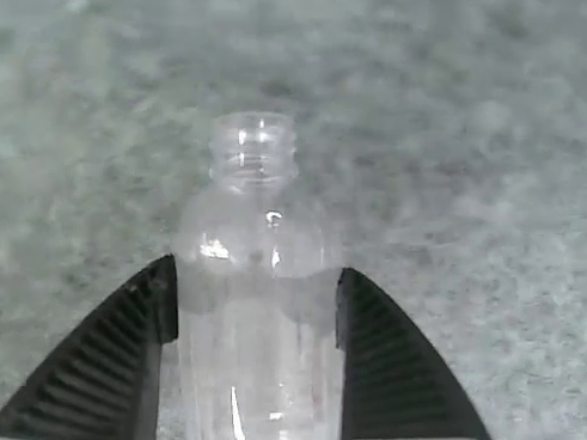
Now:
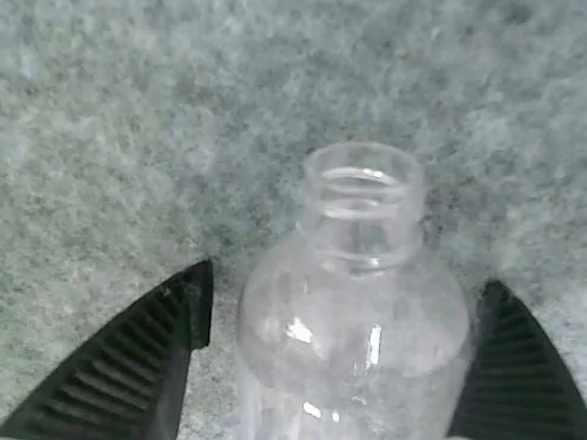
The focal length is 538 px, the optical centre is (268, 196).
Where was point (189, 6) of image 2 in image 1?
[280, 22]
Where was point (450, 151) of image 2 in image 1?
[464, 131]
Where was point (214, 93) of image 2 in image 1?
[293, 88]
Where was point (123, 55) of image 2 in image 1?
[225, 58]
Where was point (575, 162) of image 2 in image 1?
[551, 138]
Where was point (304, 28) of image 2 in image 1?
[364, 38]
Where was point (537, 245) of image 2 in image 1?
[525, 204]
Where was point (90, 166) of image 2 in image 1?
[185, 149]
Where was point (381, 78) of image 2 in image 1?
[418, 76]
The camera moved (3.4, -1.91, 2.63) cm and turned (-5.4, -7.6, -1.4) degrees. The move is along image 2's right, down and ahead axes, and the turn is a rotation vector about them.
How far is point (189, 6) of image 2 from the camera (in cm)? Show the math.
In image 1: (280, 22)
Lens distortion: small
With the camera's turn undone = (280, 22) rotated by (5.4, 7.6, 1.4) degrees = (359, -37)
Parallax in x = 359 − 189 = 170 px
Pixels from centre = 359 − 268 = 91 px
Depth = (focal length × move right − pixels from centre × move ahead) / parallax = (538 × 3.4 − 91 × 2.63) / 170 = (1829.2 − 239.33) / 170 = 1589.87 / 170 = 9.4 cm
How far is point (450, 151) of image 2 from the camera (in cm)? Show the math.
In image 1: (464, 131)
Lens distortion: small
With the camera's turn undone = (464, 131) rotated by (5.4, 7.6, 1.4) degrees = (556, 79)
Parallax in x = 556 − 450 = 106 px
Pixels from centre = 556 − 268 = 288 px
Depth = (focal length × move right − pixels from centre × move ahead) / parallax = (538 × 3.4 − 288 × 2.63) / 106 = (1829.2 − 757.44) / 106 = 1071.76 / 106 = 10.1 cm
